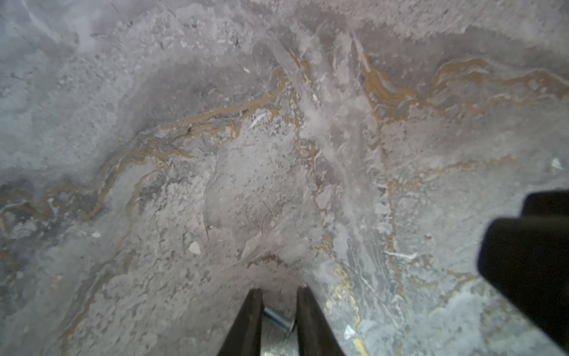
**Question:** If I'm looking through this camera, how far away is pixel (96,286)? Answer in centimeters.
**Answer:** 8.9 cm

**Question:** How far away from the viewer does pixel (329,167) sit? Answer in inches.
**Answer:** 3.8 in

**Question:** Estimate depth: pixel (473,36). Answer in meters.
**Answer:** 0.103 m

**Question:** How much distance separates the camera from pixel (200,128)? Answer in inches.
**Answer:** 3.7 in

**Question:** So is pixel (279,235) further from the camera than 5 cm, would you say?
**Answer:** Yes

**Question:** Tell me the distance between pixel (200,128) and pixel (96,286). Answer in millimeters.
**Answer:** 81 mm

